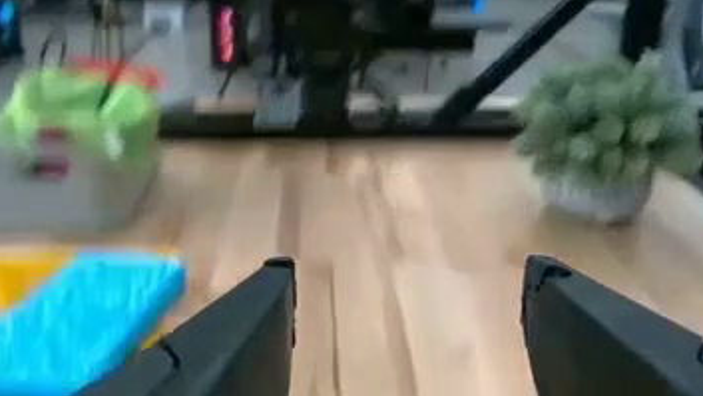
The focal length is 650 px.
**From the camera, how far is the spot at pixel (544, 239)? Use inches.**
Roughly 20.7 inches.

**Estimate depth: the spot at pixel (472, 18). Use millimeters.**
Looks like 1164 millimeters.

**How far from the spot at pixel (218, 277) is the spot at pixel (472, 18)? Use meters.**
The distance is about 0.854 meters.

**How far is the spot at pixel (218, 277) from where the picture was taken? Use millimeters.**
The depth is 471 millimeters.

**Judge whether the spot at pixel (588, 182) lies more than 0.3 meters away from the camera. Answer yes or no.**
yes

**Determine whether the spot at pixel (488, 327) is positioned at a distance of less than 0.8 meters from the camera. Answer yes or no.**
yes

